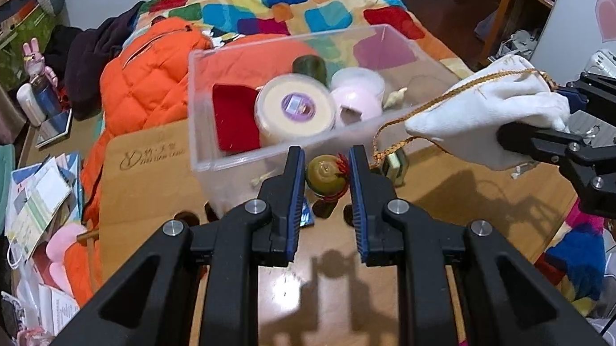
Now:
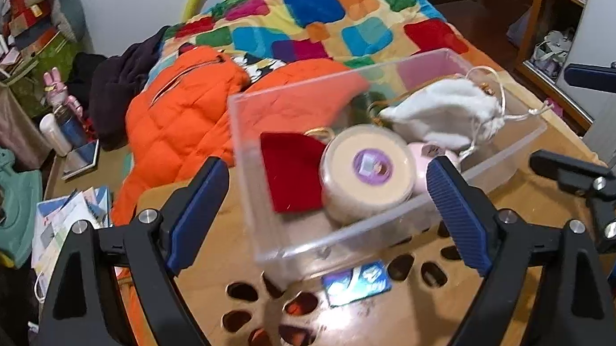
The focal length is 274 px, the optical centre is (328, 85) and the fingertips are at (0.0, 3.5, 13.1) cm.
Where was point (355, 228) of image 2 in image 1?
[275, 148]
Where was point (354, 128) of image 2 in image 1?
[285, 76]
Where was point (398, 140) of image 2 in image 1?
[322, 88]
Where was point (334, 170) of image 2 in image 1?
[265, 107]
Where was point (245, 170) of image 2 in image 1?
[197, 114]
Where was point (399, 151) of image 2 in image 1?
[322, 97]
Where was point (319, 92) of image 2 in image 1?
[270, 57]
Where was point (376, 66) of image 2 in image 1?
[331, 43]
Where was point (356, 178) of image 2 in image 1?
[283, 115]
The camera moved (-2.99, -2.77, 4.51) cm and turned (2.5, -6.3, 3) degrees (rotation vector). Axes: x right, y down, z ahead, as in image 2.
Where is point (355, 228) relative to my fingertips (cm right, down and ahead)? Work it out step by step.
In image 1: (275, 148)
Lens distortion: too large to triangulate
Estimated depth ≈ 14.0 cm
Right of the camera ≈ 1.5 cm
Down from the camera ≈ 8.1 cm
From the fingertips = (right, down, depth) − fingertips = (1.5, 8.1, 14.0) − (0.0, 3.5, 13.1) = (1.5, 4.6, 0.9) cm
Would closing now pinch that exact spot? no
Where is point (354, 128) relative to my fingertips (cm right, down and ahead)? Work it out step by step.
In image 1: (285, 76)
Lens distortion: small
Without the rotation = (285, 76) rotated by (-2.5, 6.3, -3) degrees = (315, 89)
Shift in x = 315 − 354 = -39 px
Pixels from centre = 315 − 328 = -13 px
Depth = (focal length × move right − pixels from centre × move ahead) / shift = (274 × (-2.99) − (-13) × 4.51) / (-39) = (-819.26 − (-58.63)) / (-39) = -760.63 / (-39) = 19.5 cm
Right of the camera = (x − centre x) × depth / focal length = (354 − 328) × 19.5 / 274 = 1.9 cm
Down from the camera = (y − centre y) × depth / focal length = (128 − 85) × 19.5 / 274 = 3.1 cm
From the fingertips = (right, down, depth) − fingertips = (1.9, 3.1, 19.5) − (0.0, 3.5, 13.1) = (1.9, -0.4, 6.4) cm
Would closing now pinch that exact spot? no
